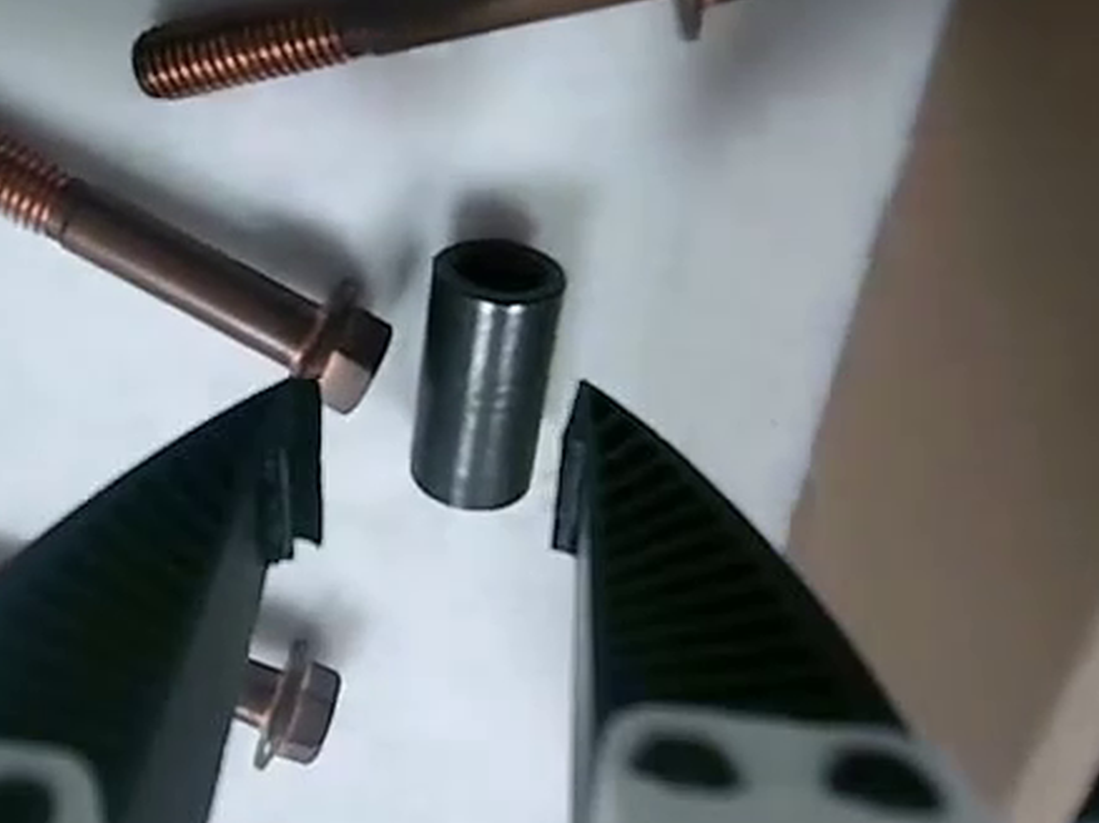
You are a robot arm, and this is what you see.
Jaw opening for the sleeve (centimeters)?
approx. 1.7 centimetres

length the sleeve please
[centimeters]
approx. 3.7 centimetres

